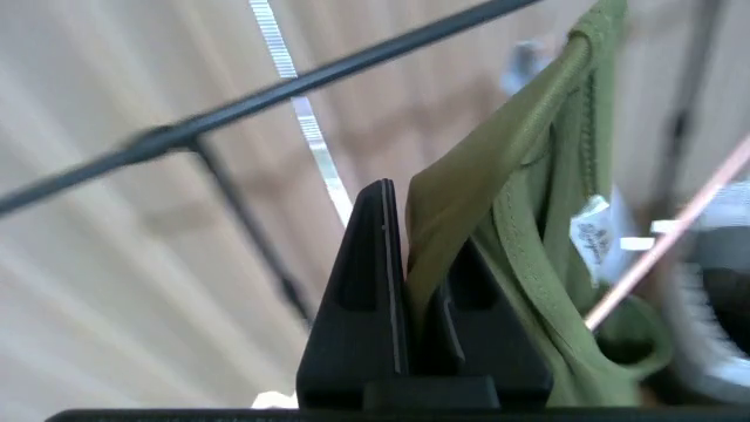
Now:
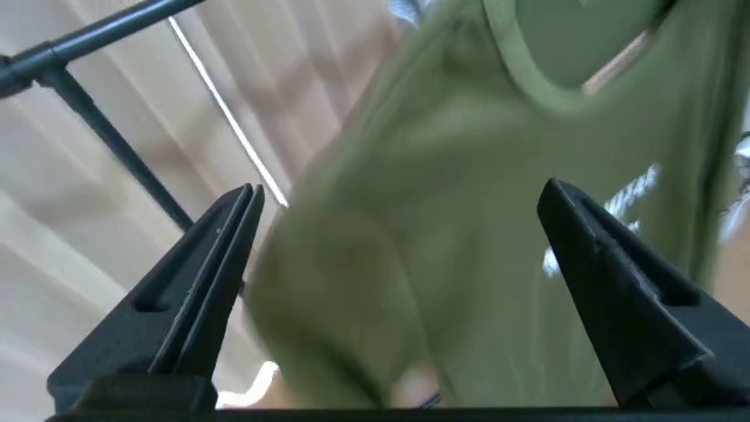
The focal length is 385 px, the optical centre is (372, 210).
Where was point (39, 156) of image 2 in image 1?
[161, 179]
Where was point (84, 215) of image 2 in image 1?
[187, 229]
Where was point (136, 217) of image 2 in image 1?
[229, 236]
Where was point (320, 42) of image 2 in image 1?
[419, 93]
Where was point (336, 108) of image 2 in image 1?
[424, 154]
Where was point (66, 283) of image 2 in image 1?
[163, 284]
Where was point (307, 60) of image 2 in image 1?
[403, 109]
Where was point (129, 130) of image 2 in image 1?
[236, 162]
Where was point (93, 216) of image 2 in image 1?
[194, 231]
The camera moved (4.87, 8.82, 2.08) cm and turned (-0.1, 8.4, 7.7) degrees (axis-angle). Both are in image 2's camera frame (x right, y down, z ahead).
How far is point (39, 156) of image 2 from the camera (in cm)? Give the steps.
Same point in image 1: (161, 179)
Lens distortion: small
Corrected for the turn = (161, 179) rotated by (0.1, -8.4, -7.7) degrees = (78, 211)
Disparity in y = 211 − 156 = 55 px
Pixels from centre = 211 − 210 = 1 px
Depth = (focal length × move down − pixels from centre × move ahead) / disparity = (385 × 8.82 − 1 × 2.08) / 55 = (3395.7 − 2.08) / 55 = 3393.62 / 55 = 61.7 cm
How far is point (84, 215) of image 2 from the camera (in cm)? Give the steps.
Same point in image 1: (187, 229)
Lens distortion: small
Corrected for the turn = (187, 229) rotated by (0.1, -8.4, -7.7) degrees = (117, 261)
Disparity in y = 261 − 215 = 46 px
Pixels from centre = 261 − 210 = 51 px
Depth = (focal length × move down − pixels from centre × move ahead) / disparity = (385 × 8.82 − 51 × 2.08) / 46 = (3395.7 − 106.08) / 46 = 3289.62 / 46 = 71.5 cm
